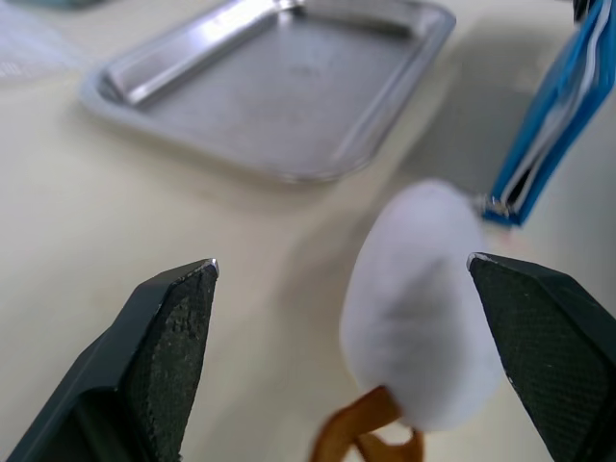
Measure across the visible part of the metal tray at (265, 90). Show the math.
Actual size ~ 24.1 cm
Edge pixels: (82, 90), (411, 90)
Size in pixels = 411 - 82 = 329 px
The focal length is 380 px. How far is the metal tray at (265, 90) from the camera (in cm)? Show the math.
Depth = focal length * actual size / size in pixels = 380 * 24.1 / 329 = 27.8 cm
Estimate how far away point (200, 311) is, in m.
0.09
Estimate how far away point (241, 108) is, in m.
0.29
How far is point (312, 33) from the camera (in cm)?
39.0
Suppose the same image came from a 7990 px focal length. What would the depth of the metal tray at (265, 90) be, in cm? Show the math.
Depth = focal length * actual size / size in pixels = 7990 * 24.1 / 329 = 585.3 cm
